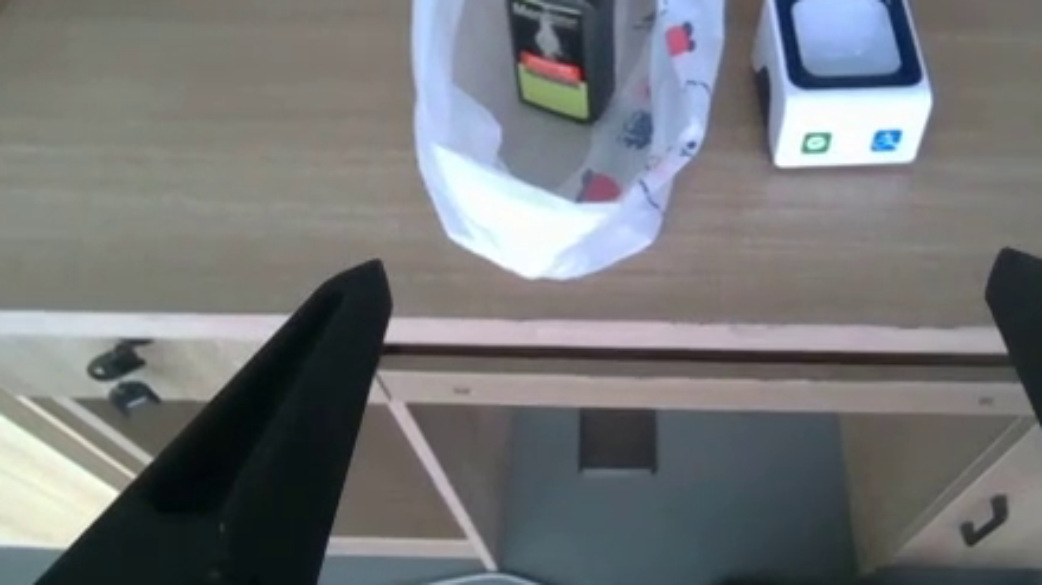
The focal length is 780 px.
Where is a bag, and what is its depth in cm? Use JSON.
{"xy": [543, 207], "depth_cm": 37.6}
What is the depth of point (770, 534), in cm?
108.0
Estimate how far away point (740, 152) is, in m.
0.51
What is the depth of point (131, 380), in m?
0.51
